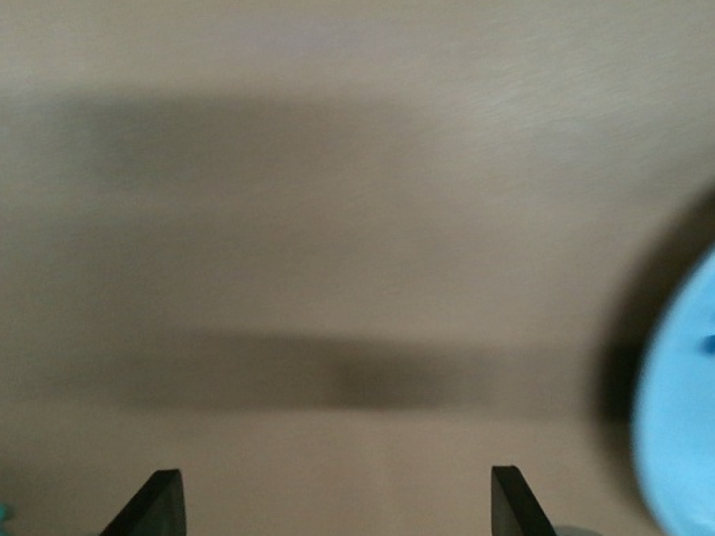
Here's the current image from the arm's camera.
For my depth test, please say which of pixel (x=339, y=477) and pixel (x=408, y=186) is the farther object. Pixel (x=339, y=477) is further away.
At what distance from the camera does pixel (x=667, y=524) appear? It's about 203 millimetres away.
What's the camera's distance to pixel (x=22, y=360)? The camera is 218 millimetres from pixel (x=22, y=360).
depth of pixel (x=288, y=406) About 220 millimetres from the camera.
